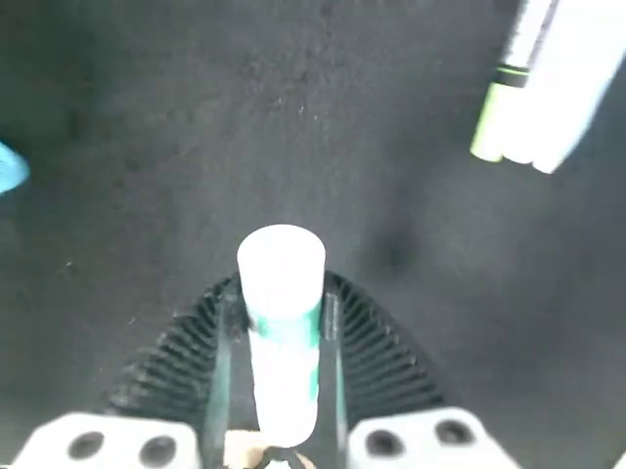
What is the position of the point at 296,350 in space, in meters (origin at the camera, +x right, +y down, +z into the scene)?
(-0.007, 0.033, 0.127)

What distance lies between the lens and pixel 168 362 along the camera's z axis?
0.092 meters

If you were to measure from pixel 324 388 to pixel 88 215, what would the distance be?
0.141 meters

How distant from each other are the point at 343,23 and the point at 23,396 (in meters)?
0.255

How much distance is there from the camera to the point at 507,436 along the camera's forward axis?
24.2cm

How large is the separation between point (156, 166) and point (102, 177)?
0.024 metres

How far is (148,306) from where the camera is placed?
211 millimetres

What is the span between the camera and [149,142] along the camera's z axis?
172mm

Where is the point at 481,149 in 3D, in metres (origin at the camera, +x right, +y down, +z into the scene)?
(0.060, -0.032, 0.165)

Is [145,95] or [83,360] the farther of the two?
[83,360]

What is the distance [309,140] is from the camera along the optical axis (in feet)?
0.553

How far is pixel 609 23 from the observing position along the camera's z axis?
0.463ft

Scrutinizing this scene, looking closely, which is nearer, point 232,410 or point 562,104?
point 562,104

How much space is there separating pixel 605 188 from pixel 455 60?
8.0 centimetres

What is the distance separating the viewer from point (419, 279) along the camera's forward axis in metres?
0.197

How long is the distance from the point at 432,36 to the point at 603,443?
235mm

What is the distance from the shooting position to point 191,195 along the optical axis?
0.182 m

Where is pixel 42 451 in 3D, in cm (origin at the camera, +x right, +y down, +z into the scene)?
(-4.4, 3.4, 6.9)

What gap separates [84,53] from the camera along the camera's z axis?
157 millimetres

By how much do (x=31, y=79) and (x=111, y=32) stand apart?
38 mm

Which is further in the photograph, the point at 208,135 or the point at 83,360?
the point at 83,360
